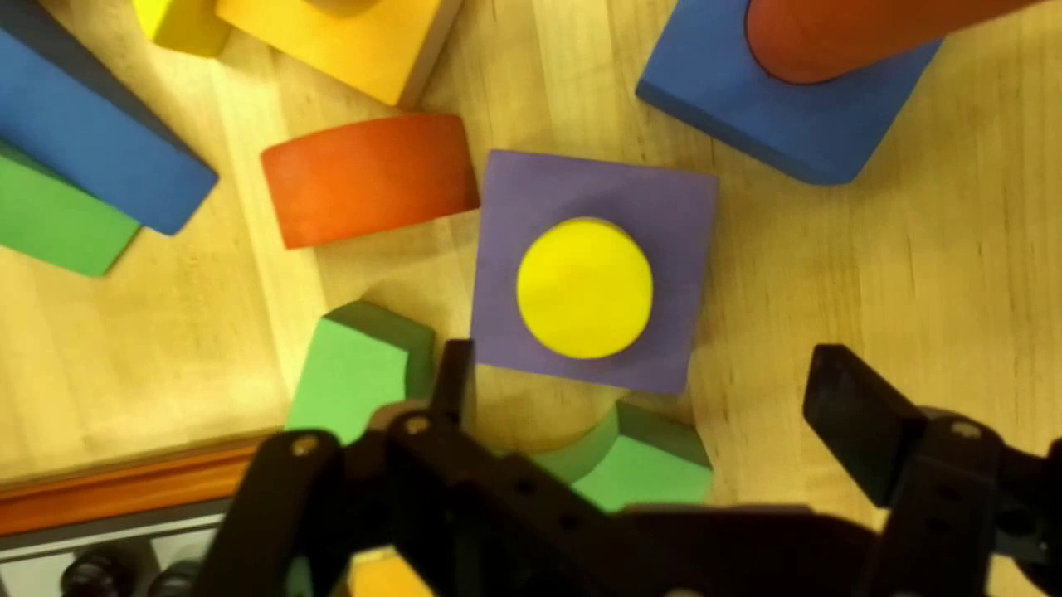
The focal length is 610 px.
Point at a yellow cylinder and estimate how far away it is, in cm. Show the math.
Pixel: (585, 288)
Opposite edges: (585, 218), (585, 358)
Size in the image = 358 − 218 = 140 px
Real size ≈ 4.0 cm
Depth = focal length × real size ÷ size in the image = 610 × 4.0 ÷ 140 = 17.4 cm
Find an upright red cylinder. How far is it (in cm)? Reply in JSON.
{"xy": [817, 37], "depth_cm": 14.4}
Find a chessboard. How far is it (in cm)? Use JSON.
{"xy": [125, 494], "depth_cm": 27.2}
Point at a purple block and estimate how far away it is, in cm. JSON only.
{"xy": [675, 264], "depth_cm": 20.2}
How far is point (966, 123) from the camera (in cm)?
21.9
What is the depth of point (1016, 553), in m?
0.114
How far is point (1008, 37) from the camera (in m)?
0.212
